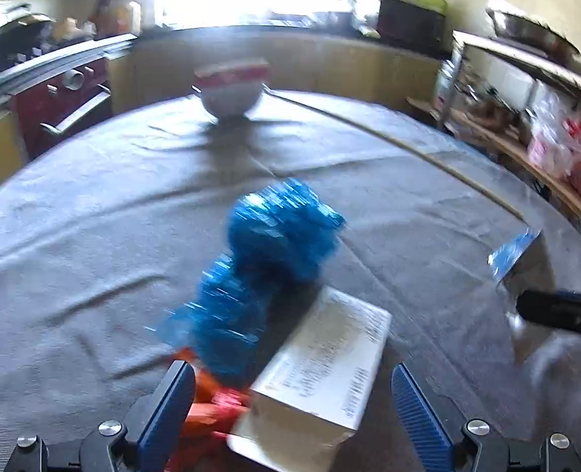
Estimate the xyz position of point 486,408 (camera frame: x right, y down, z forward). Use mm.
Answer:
(128, 105, 148)

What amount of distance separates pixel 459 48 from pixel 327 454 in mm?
1161

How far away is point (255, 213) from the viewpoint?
18.7 cm

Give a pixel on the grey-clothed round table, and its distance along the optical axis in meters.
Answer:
(54, 259), 0.220 meters

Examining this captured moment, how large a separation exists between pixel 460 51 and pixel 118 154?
1050mm

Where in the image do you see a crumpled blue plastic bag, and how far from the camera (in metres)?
[271, 259], 0.185 metres

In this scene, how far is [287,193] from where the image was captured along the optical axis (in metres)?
0.195

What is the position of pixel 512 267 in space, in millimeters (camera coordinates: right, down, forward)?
(125, 13, 143)

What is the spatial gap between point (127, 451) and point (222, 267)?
5.26 inches

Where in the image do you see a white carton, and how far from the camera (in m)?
(321, 366), 0.134 m

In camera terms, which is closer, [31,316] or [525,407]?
[525,407]

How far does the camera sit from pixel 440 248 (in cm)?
26.8

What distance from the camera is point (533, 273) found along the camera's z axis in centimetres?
13.7

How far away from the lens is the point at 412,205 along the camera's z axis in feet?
1.064

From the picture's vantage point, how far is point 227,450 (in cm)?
12.6

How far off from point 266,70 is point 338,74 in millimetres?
1108

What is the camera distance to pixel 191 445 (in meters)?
0.123

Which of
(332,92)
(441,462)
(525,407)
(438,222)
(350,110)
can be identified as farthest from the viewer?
(332,92)

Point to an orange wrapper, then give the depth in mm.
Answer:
(210, 406), 125 mm

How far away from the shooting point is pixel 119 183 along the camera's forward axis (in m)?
0.320

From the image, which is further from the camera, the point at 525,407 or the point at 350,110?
the point at 350,110
